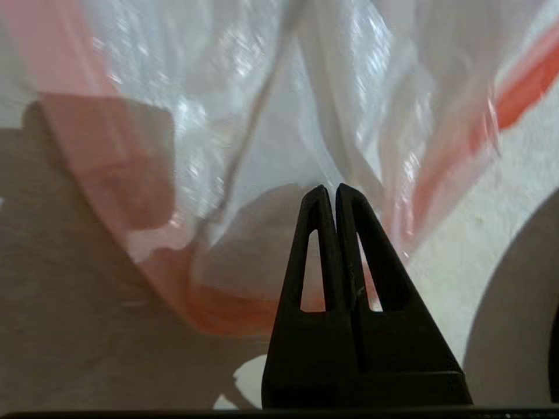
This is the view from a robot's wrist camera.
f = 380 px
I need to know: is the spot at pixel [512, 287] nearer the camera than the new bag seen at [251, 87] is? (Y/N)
N
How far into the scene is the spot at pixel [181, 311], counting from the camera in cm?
16.2
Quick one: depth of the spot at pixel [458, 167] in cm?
18.7
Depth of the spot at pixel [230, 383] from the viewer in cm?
17.3
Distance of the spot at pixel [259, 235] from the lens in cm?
15.7
